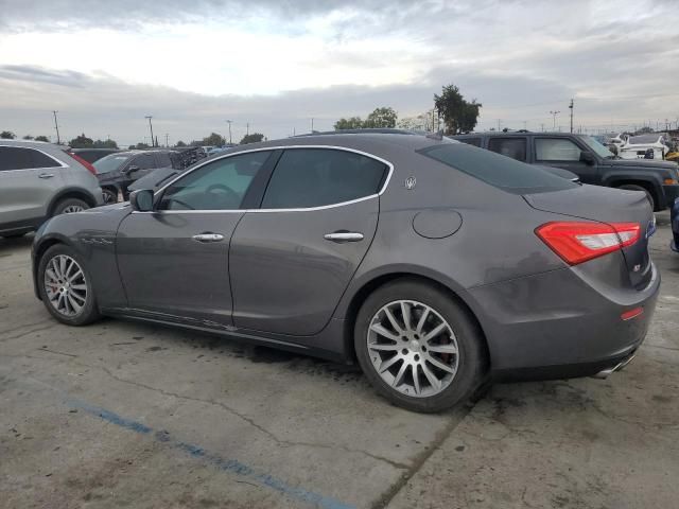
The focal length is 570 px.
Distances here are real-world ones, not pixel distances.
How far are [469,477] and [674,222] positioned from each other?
5.19 metres

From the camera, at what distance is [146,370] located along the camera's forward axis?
3830 millimetres

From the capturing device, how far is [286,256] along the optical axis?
11.2 feet

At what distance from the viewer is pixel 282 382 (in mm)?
3605

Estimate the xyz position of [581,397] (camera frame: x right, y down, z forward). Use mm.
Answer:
(1414, 832, 3299)

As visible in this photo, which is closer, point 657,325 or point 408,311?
point 408,311

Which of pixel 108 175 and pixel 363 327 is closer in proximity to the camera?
pixel 363 327

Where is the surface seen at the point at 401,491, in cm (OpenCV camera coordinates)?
(27, 103, 246)

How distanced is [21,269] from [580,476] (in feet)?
23.2

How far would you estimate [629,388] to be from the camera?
3.39 meters

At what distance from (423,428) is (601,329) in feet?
3.34

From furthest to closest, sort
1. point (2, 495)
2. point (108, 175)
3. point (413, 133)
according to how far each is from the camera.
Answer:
1. point (108, 175)
2. point (413, 133)
3. point (2, 495)

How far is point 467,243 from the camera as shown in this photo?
2.86m

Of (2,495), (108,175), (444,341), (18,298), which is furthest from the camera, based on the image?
(108,175)

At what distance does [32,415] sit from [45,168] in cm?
672

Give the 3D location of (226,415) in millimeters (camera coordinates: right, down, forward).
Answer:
(-634, 902, 3176)

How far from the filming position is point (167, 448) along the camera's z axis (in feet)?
9.34

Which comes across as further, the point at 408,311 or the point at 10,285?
the point at 10,285

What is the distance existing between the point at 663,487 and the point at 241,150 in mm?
3083

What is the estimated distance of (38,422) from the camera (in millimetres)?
3127

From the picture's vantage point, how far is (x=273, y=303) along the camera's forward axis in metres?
3.53

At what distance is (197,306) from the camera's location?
3.90 m

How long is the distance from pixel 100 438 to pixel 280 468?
1012 mm
